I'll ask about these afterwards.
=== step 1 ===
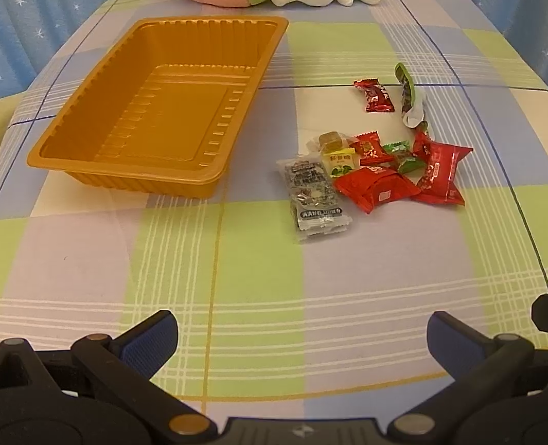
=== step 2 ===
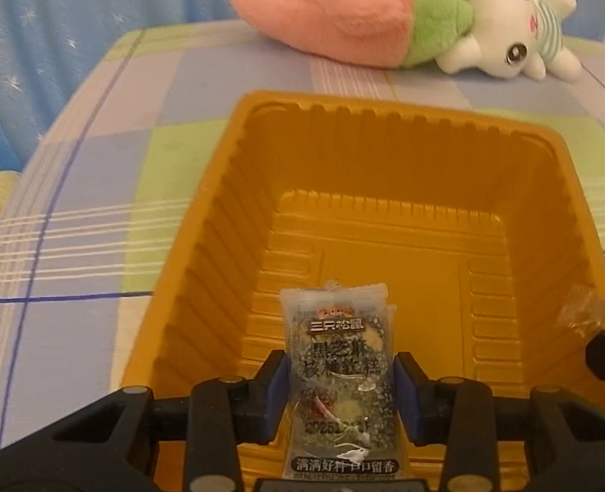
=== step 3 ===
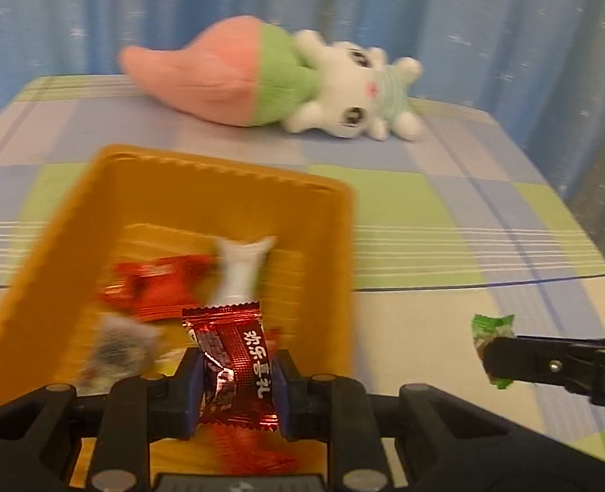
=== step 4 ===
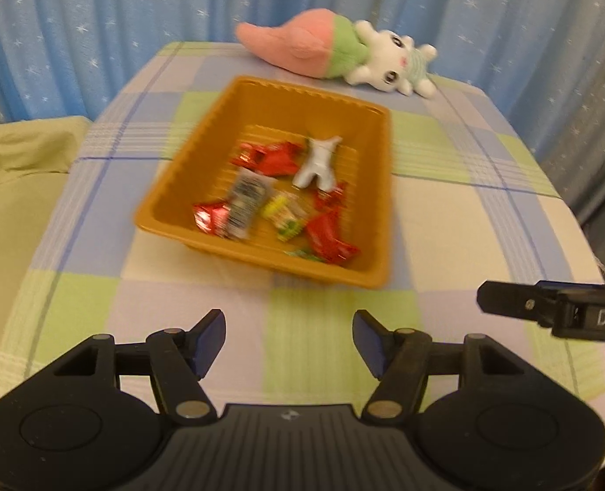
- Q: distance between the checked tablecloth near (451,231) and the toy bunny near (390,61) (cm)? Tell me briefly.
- It's about 34.0 cm.
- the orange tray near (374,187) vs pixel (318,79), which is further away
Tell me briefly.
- Pixel (318,79) is further.
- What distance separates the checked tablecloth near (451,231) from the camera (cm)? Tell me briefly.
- It's roughly 37.9 cm from the lens.
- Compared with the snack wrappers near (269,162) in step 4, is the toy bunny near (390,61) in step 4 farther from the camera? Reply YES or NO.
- YES
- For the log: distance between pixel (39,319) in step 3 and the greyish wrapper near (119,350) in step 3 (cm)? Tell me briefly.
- Best guess: 5.8 cm.
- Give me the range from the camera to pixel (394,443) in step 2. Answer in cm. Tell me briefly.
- About 13.1 cm.
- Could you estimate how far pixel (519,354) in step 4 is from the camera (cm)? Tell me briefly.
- Roughly 28.9 cm.
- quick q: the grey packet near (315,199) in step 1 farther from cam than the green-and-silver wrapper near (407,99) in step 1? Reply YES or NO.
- NO
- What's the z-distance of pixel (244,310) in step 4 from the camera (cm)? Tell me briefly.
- Depth: 28.4 cm.
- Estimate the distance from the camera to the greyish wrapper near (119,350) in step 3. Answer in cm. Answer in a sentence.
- The greyish wrapper near (119,350) in step 3 sits about 25.1 cm away.
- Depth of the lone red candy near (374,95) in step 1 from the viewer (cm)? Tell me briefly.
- The depth is 41.0 cm.
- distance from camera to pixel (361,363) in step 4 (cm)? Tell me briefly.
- I'd say 27.1 cm.
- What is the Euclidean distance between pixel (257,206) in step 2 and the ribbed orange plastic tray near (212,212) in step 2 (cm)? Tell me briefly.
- approx 5.3 cm
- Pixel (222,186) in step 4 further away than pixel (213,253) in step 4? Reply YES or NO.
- YES
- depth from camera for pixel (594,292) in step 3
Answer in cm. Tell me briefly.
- I'd estimate 41.5 cm.
